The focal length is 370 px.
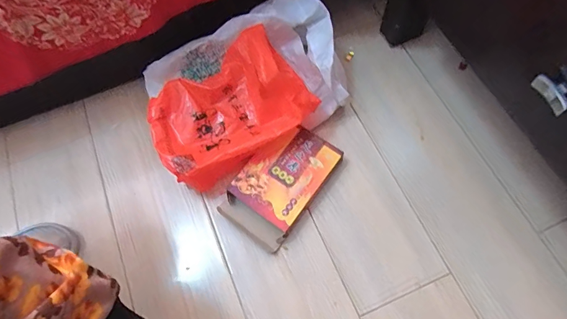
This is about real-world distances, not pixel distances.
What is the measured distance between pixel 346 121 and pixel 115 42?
34.8 cm

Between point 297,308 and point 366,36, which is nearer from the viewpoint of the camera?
point 297,308

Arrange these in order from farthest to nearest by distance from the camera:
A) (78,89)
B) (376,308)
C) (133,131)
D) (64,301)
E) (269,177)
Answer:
(78,89) > (133,131) > (269,177) > (376,308) > (64,301)

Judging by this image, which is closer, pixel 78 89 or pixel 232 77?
pixel 232 77

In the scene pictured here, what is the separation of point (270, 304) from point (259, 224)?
102 mm

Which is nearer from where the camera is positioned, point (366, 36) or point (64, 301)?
point (64, 301)

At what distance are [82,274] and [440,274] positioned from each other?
407mm

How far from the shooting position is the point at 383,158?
0.549 m

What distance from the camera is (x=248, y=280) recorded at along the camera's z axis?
488 millimetres

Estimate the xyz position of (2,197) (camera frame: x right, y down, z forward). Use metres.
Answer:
(-0.419, 0.057, 0.557)

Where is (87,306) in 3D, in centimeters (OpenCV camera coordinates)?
(-14.5, 10.8, 27.6)

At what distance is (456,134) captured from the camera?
0.567 meters

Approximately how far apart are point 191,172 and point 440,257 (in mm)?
342

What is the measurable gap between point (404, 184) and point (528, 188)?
172 mm

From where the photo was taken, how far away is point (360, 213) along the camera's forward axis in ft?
1.721

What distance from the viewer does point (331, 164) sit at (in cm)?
51.6

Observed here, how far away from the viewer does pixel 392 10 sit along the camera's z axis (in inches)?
23.35

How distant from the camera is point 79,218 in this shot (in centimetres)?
54.7

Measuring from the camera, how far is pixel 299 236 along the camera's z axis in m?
0.510

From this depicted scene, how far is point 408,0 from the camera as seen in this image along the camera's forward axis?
22.76 inches

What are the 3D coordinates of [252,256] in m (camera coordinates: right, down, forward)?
(-0.041, 0.130, 0.499)

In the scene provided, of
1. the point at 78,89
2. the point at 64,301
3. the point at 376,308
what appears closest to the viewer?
the point at 64,301

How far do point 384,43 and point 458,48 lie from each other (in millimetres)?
116
